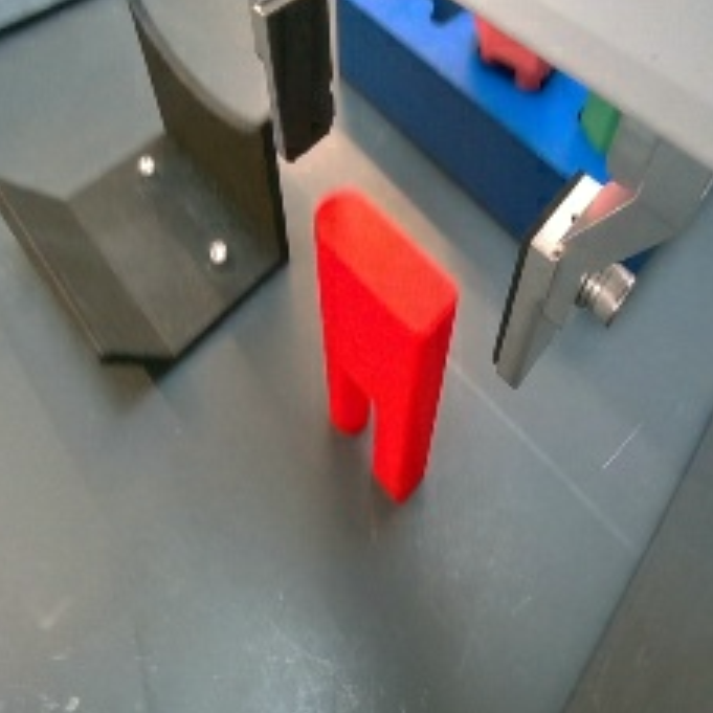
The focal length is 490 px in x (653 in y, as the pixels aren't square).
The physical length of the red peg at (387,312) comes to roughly 102 mm.
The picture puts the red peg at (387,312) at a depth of 147 mm.
